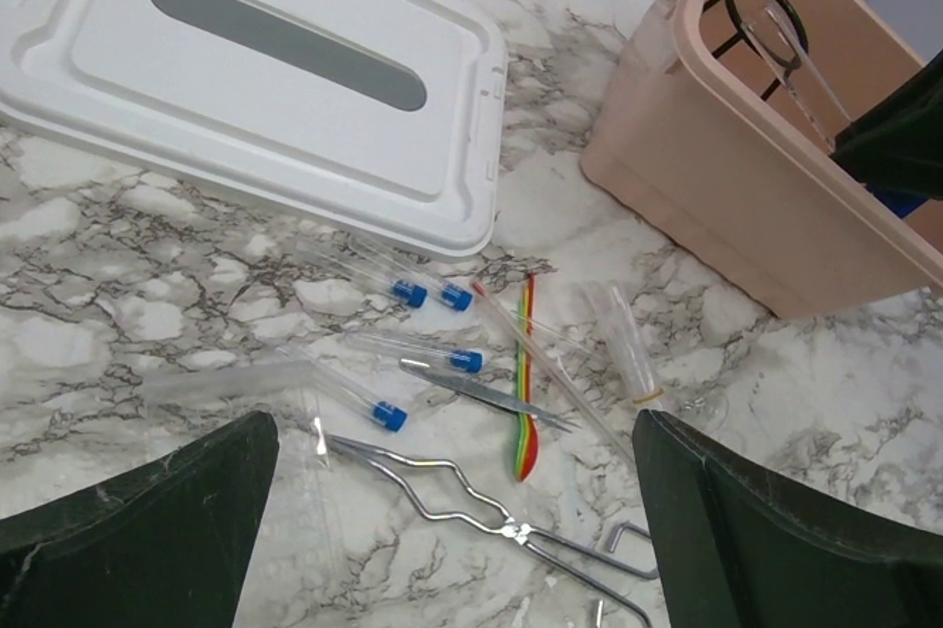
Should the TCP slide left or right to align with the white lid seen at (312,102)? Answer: left
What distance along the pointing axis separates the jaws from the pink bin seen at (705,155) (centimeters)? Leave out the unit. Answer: 27.0
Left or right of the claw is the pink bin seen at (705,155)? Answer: right
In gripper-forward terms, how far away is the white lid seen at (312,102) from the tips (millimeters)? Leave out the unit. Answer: 274
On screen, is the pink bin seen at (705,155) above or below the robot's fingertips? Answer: above
